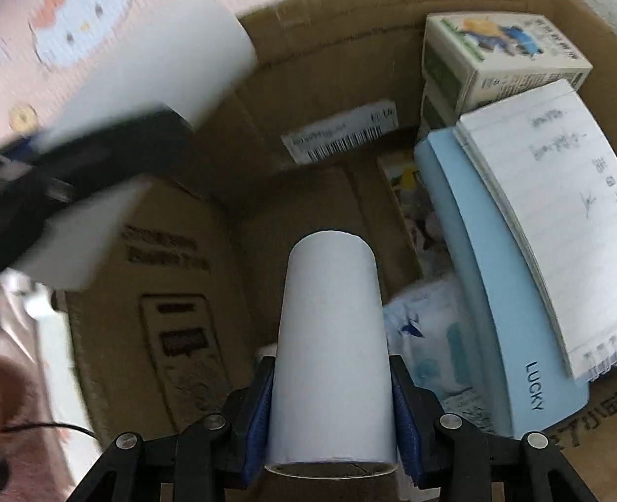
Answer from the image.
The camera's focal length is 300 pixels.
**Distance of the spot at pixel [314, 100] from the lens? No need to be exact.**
16 centimeters.

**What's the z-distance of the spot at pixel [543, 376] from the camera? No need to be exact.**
9 centimeters.

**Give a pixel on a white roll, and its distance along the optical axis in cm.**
[333, 346], 9 centimeters

